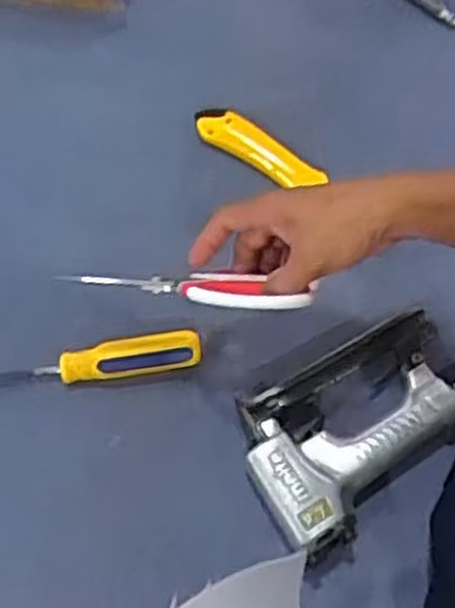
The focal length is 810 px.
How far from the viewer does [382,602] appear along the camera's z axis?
2.039 feet

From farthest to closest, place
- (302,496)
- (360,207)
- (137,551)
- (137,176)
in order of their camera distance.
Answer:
(137,551)
(137,176)
(302,496)
(360,207)

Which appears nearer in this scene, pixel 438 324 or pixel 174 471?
pixel 438 324

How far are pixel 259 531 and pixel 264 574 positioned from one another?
1.261 ft

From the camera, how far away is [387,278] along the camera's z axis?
67.3 cm

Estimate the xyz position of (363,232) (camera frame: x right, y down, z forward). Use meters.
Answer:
(0.089, -0.047, 0.524)

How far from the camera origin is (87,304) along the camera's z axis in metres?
0.77

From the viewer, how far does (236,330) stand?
68.4 centimetres

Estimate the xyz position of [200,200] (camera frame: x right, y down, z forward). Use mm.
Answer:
(-25, -97, 765)

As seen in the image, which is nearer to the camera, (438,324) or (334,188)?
(334,188)

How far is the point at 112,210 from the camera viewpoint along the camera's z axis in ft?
2.54

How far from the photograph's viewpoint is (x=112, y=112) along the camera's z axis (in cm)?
77.6

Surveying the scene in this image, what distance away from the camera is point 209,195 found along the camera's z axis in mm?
764

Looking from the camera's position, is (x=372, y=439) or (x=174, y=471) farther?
(x=174, y=471)

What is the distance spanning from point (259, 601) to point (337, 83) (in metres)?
0.54

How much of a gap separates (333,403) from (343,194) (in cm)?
21.3

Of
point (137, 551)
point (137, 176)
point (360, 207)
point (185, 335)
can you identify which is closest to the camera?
point (360, 207)

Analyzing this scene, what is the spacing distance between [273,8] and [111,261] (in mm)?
298

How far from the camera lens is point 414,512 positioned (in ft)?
2.12

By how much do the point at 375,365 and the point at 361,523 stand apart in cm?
12.4

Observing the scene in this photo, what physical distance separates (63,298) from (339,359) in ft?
0.89

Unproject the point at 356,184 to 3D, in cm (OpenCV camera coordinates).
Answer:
(8.3, -7.7, 52.0)

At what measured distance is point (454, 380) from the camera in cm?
65.7
